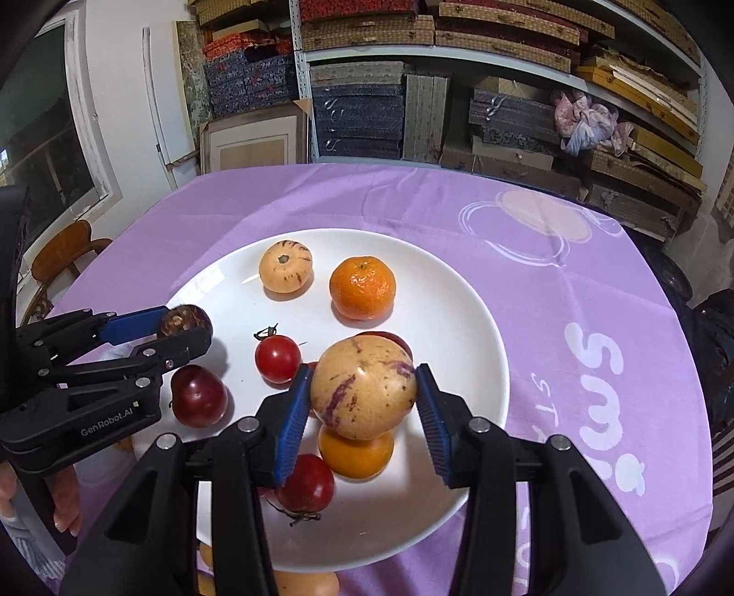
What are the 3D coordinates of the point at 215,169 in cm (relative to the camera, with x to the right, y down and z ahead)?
(-76.6, -68.5, 119.6)

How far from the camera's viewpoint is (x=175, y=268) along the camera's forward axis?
29.7cm

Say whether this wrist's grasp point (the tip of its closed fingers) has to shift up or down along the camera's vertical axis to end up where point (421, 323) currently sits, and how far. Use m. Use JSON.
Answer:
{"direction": "up", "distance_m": 0.021}

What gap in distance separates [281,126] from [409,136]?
55.5 cm

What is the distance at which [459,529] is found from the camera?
0.113m

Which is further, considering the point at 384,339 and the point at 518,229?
the point at 518,229

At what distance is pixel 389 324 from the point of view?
0.210m

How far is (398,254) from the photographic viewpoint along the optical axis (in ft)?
0.764

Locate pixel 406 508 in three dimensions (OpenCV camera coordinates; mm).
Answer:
(22, 102, 111)

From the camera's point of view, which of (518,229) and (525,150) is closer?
(518,229)

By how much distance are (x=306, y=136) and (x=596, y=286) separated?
1182 millimetres

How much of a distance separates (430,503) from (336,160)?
1.318 metres

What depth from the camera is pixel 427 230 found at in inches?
12.31

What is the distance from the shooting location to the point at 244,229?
314 mm

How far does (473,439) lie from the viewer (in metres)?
0.068

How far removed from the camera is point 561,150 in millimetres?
803

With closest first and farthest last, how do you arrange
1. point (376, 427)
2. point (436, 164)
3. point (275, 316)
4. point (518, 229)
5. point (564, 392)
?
1. point (376, 427)
2. point (564, 392)
3. point (275, 316)
4. point (518, 229)
5. point (436, 164)

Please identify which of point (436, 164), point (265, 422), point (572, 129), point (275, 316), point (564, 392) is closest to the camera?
point (265, 422)

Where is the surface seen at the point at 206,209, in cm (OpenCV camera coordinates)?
(-26.8, -15.9, 40.9)

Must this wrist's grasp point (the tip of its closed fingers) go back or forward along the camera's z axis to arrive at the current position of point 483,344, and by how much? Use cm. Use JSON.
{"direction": "forward", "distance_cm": 3.7}

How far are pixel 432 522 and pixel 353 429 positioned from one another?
0.061m

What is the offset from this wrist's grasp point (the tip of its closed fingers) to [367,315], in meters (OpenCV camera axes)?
(0.002, -0.027, 0.068)

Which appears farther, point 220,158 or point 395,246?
point 220,158

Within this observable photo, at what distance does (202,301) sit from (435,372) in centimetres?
19.7

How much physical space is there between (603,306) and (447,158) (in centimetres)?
101.3

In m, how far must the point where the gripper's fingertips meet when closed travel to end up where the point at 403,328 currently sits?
0.084

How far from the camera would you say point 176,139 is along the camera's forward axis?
1036 mm
